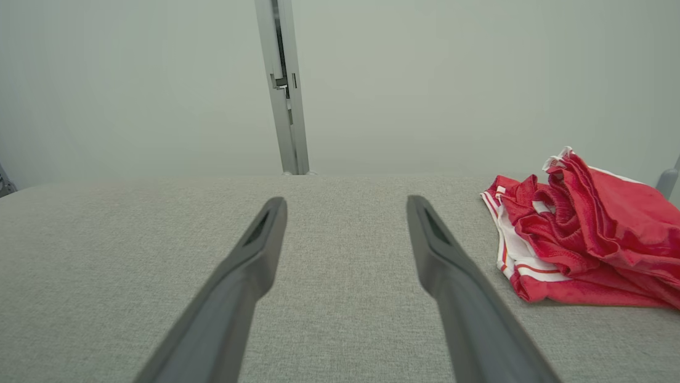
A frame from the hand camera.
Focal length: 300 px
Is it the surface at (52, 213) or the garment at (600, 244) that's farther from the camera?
The surface at (52, 213)
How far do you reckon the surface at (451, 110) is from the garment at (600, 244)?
Approximately 21.4 inches
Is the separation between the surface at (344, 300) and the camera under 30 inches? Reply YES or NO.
YES
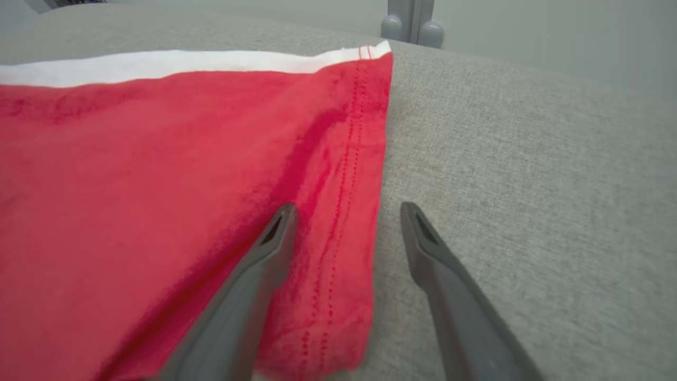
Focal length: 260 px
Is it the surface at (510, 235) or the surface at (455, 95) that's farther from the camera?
The surface at (455, 95)
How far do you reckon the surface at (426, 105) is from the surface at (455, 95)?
Approximately 0.9 inches
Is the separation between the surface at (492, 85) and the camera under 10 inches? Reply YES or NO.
YES
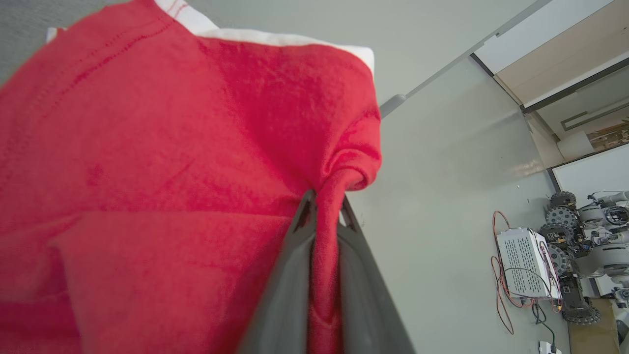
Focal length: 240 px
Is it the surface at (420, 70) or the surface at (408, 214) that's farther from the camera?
The surface at (408, 214)
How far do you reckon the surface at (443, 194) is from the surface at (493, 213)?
Approximately 21.1 inches
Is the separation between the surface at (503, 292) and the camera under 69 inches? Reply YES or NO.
YES
